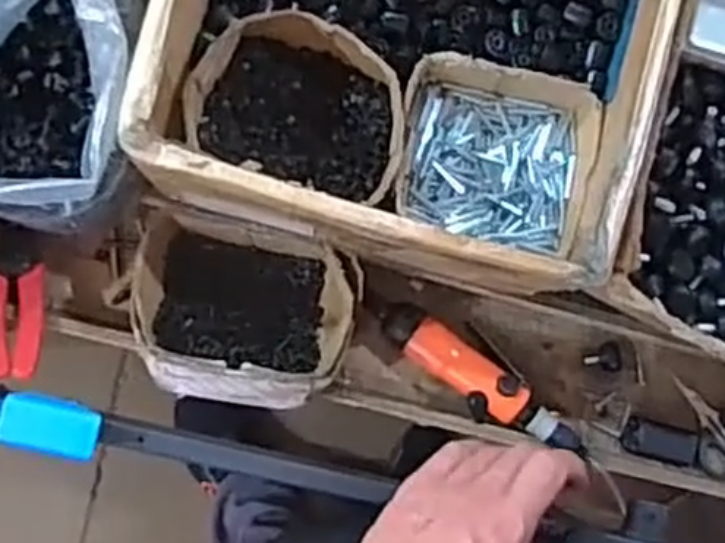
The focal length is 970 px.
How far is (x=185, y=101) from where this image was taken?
2.425 ft

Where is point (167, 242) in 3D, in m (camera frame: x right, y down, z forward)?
(-0.160, -0.023, 0.823)

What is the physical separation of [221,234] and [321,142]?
0.112 m

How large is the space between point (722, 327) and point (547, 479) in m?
0.313

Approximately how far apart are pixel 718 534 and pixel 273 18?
121.0 cm

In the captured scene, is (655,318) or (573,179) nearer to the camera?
(655,318)

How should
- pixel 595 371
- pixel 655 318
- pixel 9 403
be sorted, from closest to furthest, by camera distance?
pixel 9 403, pixel 655 318, pixel 595 371

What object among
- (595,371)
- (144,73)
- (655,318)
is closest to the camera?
(144,73)

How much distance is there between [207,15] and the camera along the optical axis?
0.791 metres

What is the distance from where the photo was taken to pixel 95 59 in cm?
68.5

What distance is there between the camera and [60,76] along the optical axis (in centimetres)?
72.2

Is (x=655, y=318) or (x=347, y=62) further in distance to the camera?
(x=347, y=62)

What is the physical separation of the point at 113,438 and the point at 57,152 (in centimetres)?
23.0

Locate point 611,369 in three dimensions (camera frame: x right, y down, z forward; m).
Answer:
(0.229, 0.090, 0.870)

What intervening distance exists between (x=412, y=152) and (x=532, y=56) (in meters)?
0.126

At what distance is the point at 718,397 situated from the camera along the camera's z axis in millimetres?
906

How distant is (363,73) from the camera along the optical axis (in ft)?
2.622

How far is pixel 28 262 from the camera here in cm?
82.0

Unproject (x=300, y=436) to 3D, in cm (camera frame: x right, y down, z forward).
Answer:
(-9.5, 26.0, 151.5)

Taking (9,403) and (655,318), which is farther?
(655,318)

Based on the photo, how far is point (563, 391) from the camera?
0.878 meters

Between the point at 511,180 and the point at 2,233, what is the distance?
429mm

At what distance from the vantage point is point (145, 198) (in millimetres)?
844
